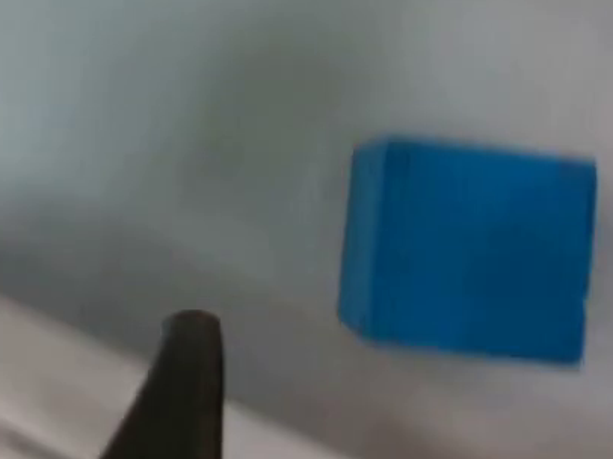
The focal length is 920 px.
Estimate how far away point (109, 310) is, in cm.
26.5
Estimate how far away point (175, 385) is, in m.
0.096
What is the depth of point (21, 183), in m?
0.272
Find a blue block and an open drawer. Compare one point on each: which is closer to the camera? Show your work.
Blue block: at (470, 249), depth ≈ 22.1 cm
Open drawer: at (65, 12), depth ≈ 28.2 cm
Comparison: 22.1 < 28.2
Closer to the camera: blue block
